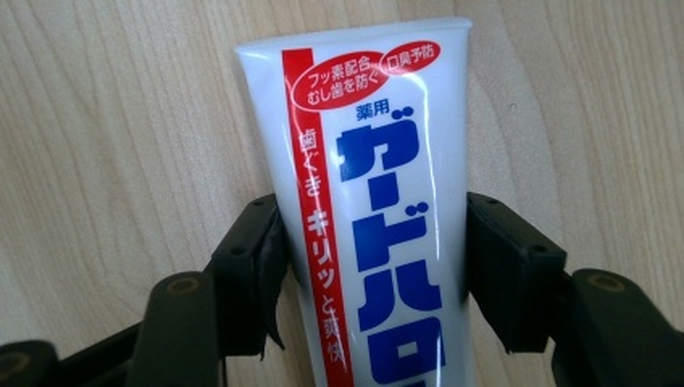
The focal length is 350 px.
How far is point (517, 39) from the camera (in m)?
0.10
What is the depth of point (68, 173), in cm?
10.1
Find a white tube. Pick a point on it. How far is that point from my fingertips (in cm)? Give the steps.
Where the fingertips would meet: at (369, 213), depth ≈ 11.2 cm
White tube: at (379, 200), depth ≈ 7.3 cm
Ahead = object depth - fingertip depth = 7.3 - 11.2 = -3.9 cm
Right of the fingertips ≈ -0.1 cm
Down from the fingertips ≈ -0.5 cm
Straight-line distance = √(ahead² + right² + down²) = √((-3.9)² + (-0.1)² + (-0.5)²) = 3.9 cm
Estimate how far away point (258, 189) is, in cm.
10.5
